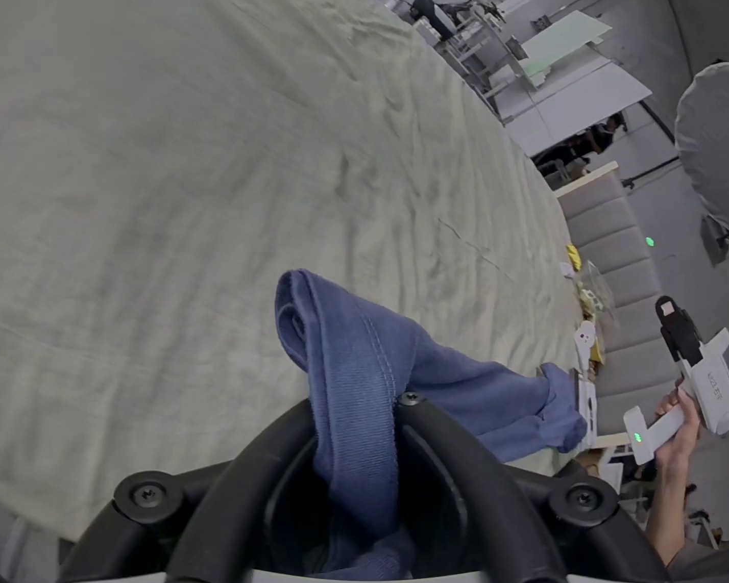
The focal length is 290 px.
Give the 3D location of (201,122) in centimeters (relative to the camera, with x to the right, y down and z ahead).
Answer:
(-12.3, -12.2, 16.9)

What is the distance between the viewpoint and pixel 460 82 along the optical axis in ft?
2.298

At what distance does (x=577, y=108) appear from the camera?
206.1 cm

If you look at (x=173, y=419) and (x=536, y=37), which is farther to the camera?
(x=536, y=37)

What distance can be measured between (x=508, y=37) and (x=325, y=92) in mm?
4282

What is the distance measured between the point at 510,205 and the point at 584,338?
51.3 centimetres

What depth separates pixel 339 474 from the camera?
0.073m

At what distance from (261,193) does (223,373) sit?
0.413ft

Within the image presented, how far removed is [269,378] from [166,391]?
0.063 m

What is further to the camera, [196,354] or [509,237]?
[509,237]

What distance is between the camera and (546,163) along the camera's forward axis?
3161mm

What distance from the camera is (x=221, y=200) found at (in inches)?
6.80

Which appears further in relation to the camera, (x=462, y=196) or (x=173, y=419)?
(x=462, y=196)

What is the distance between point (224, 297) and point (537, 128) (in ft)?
11.528

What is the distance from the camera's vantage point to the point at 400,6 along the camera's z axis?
248.4 cm

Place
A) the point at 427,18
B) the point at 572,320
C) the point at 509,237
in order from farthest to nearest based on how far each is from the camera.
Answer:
1. the point at 427,18
2. the point at 572,320
3. the point at 509,237

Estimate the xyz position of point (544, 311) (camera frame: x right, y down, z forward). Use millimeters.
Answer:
(397, 56, 567)

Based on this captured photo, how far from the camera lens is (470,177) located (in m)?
0.464

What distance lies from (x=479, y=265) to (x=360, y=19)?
52.7 centimetres

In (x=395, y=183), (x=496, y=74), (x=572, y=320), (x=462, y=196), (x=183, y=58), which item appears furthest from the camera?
(x=496, y=74)

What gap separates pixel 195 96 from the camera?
0.166 meters

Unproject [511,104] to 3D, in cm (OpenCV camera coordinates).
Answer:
(199.5, -245.6, 301.4)

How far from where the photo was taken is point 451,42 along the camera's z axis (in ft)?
9.748
